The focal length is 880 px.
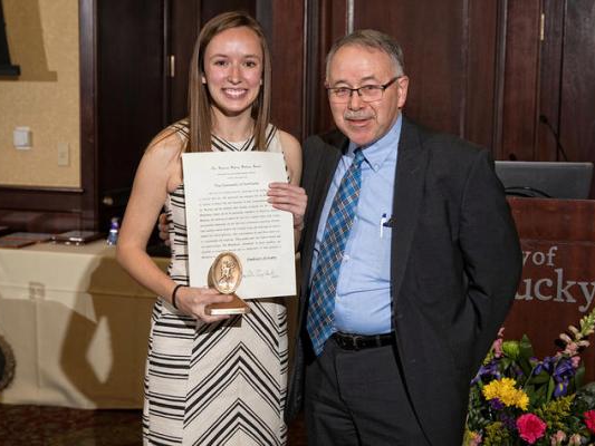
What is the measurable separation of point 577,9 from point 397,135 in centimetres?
256

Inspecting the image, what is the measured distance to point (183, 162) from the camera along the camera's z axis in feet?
6.61

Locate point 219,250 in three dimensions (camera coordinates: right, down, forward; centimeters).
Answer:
(-18, 6, 203)

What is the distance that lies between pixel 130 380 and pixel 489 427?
1.94 m

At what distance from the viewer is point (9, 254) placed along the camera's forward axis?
4.18 meters

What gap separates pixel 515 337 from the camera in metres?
2.96

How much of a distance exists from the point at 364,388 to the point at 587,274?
1211 mm

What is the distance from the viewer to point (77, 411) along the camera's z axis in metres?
4.15

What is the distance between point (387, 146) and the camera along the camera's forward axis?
2.03 m

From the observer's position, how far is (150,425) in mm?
2214

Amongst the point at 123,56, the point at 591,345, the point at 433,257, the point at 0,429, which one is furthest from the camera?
the point at 123,56

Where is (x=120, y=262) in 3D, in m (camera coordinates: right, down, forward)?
(-0.44, 0.10, 2.19)

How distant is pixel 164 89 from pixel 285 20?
1.49 m

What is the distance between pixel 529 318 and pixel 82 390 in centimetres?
224

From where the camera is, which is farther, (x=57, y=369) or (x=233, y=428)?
(x=57, y=369)

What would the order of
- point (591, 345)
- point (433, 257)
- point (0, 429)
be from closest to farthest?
point (433, 257) < point (591, 345) < point (0, 429)

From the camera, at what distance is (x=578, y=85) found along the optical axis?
4.24 m

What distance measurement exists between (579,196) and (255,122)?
1381 mm

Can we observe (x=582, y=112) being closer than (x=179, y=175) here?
No

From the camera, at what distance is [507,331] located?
295cm

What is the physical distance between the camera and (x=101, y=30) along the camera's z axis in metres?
4.59

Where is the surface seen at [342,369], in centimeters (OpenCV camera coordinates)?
(10, 34, 201)

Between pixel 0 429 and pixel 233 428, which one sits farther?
pixel 0 429
